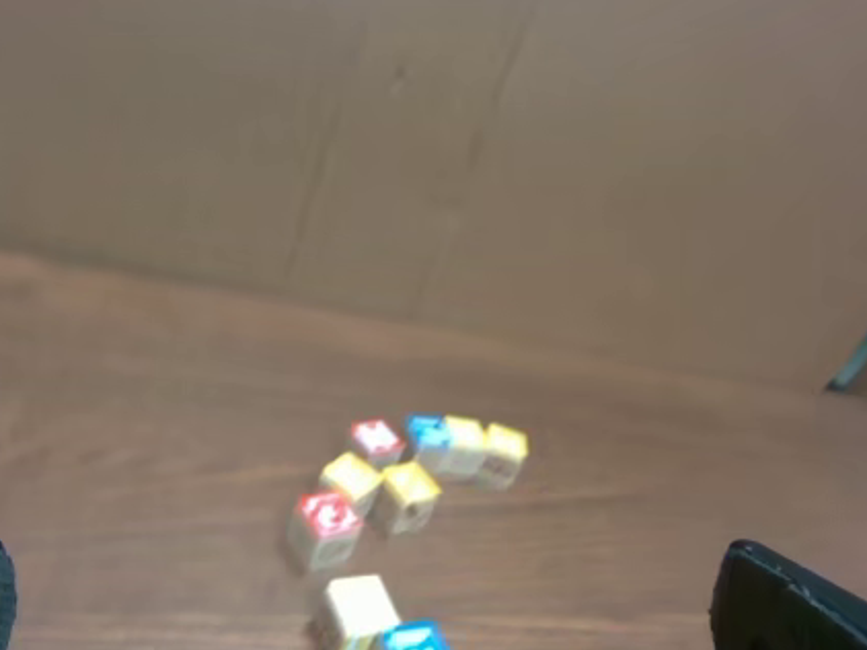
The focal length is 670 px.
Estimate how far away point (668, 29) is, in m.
0.62
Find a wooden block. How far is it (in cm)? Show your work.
Position in the image: (358, 614)
Edge pixels: (317, 631), (398, 615)
Size in the image = √((398 − 317)² + (631 − 615)²) = 83 px
Real size ≈ 4.2 cm
Distance = focal length × real size / size in the image = 670 × 4.2 / 83 = 33.9 cm
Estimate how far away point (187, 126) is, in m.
0.56
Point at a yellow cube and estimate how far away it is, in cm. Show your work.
Position in the image: (348, 478)
Edge pixels: (329, 465), (375, 495)
Size in the image = √((375 − 329)² + (495 − 465)²) = 55 px
Real size ≈ 3.4 cm
Distance = focal length × real size / size in the image = 670 × 3.4 / 55 = 41.4 cm
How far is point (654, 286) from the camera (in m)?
0.78
